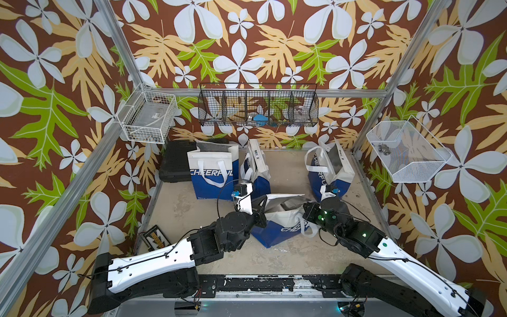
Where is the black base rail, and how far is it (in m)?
(209, 286), 0.757 m
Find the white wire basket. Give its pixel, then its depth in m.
(148, 121), 0.858 m
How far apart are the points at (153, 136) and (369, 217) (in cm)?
106.4
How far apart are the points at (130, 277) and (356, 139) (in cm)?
127.8
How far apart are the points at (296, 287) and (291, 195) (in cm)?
40.1
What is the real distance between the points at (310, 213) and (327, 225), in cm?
7.0
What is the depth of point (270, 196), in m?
0.661
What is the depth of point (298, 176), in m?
1.108
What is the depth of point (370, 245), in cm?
49.4
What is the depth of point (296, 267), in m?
0.810
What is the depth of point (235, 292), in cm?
75.0
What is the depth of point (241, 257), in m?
0.834
